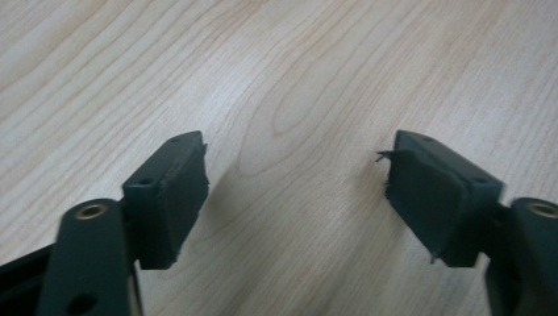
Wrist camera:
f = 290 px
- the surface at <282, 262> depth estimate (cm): 10
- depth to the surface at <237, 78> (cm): 13
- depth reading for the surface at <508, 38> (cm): 13
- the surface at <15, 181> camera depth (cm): 12
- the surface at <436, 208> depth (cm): 7
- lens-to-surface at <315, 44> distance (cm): 13
